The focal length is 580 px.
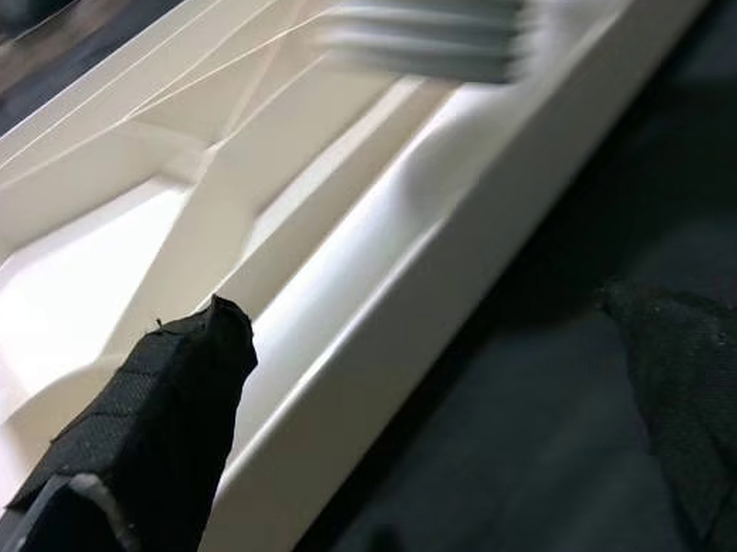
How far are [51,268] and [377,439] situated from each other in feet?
0.76

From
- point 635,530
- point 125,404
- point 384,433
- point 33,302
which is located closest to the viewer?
point 125,404

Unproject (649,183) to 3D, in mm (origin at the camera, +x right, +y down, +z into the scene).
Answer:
(85, -28, 168)

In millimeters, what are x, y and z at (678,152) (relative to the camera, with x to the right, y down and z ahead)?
(95, -38, 171)

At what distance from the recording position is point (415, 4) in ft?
0.39

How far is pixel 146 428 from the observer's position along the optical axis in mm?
68

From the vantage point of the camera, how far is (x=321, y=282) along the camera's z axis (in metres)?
0.15

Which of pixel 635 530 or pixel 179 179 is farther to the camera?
pixel 179 179

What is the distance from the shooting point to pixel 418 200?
0.491 feet

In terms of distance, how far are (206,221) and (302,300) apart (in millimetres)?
90

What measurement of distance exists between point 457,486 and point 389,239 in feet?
0.20

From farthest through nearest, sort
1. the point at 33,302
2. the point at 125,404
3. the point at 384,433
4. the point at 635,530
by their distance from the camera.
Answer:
the point at 33,302 > the point at 384,433 > the point at 635,530 > the point at 125,404

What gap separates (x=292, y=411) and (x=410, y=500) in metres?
0.04

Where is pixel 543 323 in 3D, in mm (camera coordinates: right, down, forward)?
(48, 13, 156)

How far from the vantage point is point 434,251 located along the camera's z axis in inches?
5.65

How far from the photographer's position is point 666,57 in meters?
0.20

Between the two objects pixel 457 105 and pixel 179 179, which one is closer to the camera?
pixel 457 105

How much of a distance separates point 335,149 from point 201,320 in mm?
175

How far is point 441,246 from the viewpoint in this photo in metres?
0.14

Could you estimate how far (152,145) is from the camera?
311mm

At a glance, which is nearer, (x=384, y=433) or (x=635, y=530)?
(x=635, y=530)

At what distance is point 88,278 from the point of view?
0.28m

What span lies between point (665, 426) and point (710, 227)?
91mm
